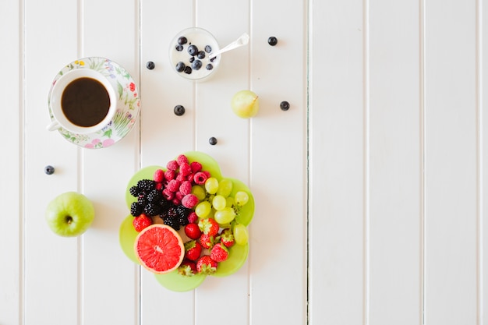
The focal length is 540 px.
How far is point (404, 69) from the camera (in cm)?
93.2
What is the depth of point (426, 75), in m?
0.94
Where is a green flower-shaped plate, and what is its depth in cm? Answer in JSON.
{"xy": [233, 251], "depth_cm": 88.9}
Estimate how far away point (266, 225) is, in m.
0.91
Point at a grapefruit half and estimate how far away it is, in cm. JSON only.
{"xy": [159, 249], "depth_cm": 85.3}
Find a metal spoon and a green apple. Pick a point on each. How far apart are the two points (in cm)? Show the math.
Metal spoon: pixel (232, 45), depth ≈ 83.9 cm
Green apple: pixel (69, 214), depth ≈ 85.0 cm
Gap in the image plane ≈ 36.9 cm
Depth gap = 85.0 − 83.9 = 1.1 cm
Distance = √(gap in the image plane² + depth gap²) = √(36.9² + 1.1²) = 36.9 cm
